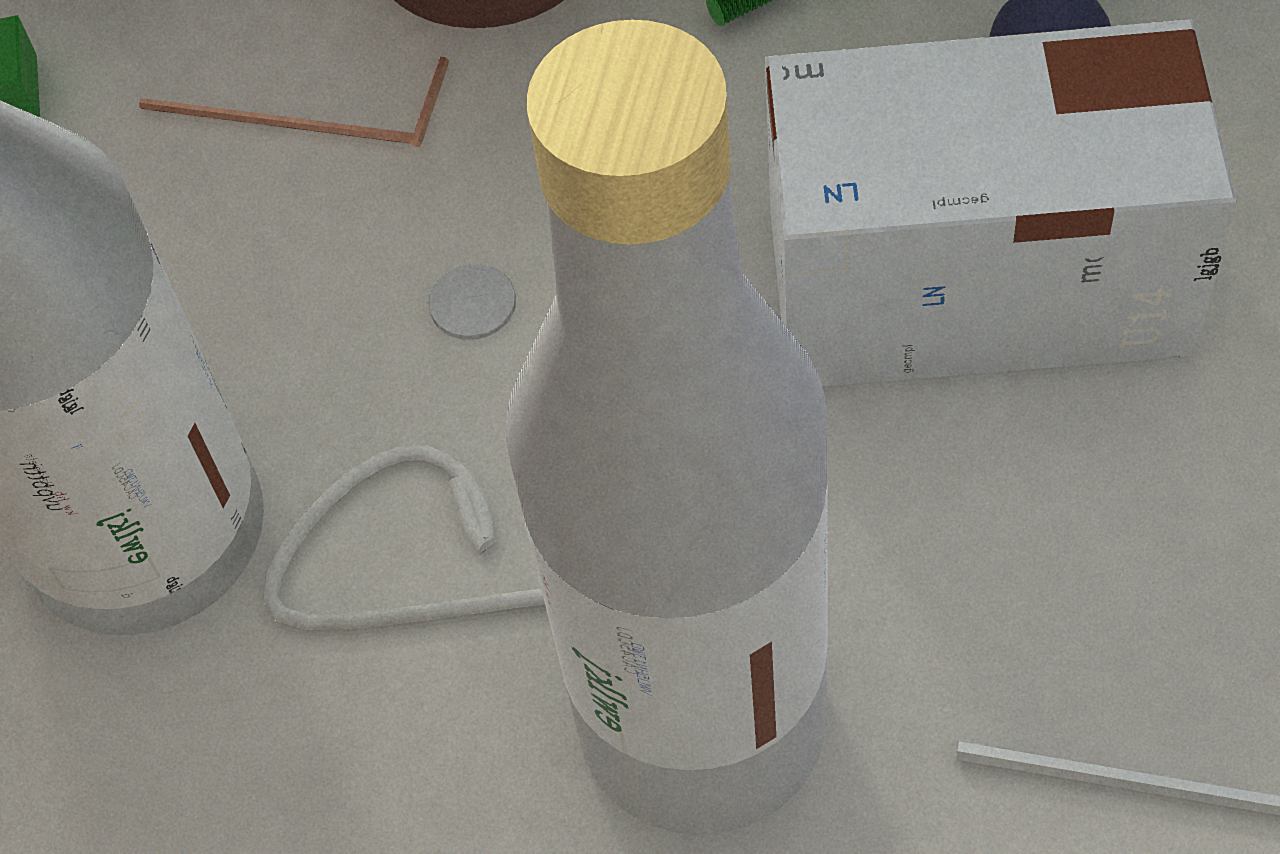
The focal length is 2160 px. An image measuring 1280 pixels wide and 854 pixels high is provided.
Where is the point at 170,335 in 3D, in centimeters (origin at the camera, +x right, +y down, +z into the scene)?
(-10.4, -2.0, 47.8)

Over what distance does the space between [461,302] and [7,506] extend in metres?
0.145

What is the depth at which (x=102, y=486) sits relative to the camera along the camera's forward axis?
48.4 cm

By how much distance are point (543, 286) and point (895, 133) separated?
11.5cm

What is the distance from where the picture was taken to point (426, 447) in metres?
0.560

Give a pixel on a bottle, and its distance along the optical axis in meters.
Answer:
(669, 448), 0.370 meters

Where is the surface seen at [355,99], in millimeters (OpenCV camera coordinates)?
(-83, -95, 628)

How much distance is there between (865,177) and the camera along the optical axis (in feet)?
1.690

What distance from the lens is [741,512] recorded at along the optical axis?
38.4 centimetres

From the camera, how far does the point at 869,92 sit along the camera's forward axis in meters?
0.529

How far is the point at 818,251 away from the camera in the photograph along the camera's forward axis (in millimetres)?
513

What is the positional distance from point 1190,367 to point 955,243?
87 mm

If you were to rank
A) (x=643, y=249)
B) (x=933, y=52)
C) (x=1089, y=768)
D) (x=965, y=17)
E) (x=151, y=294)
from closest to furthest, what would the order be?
(x=643, y=249) < (x=151, y=294) < (x=1089, y=768) < (x=933, y=52) < (x=965, y=17)

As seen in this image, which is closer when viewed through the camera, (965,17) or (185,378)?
(185,378)

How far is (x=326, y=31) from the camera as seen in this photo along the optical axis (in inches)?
25.29

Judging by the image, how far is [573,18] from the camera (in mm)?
638

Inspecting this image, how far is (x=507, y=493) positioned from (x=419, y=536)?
2.5 cm

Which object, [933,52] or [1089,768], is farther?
[933,52]
